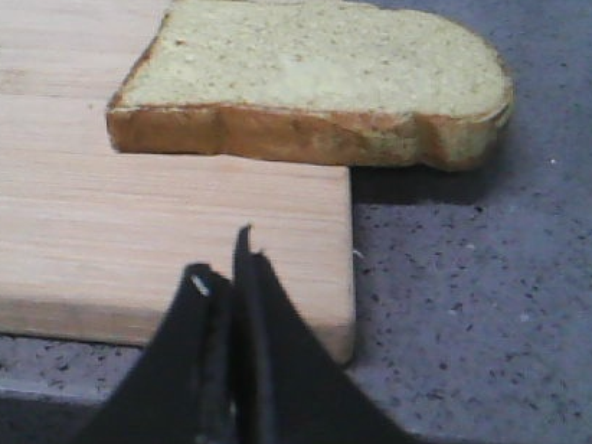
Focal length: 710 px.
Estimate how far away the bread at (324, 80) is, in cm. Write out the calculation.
Physical span: about 14.0 cm
Edge pixels: (133, 69), (512, 92)
Apparent span = sqrt((512 - 133)^2 + (92 - 69)^2) = 380 px
Depth = focal length * physical span / apparent span = 710 * 14.0 / 380 = 26.2 cm
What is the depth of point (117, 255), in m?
0.206
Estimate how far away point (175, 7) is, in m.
0.330
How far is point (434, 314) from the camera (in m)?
0.205
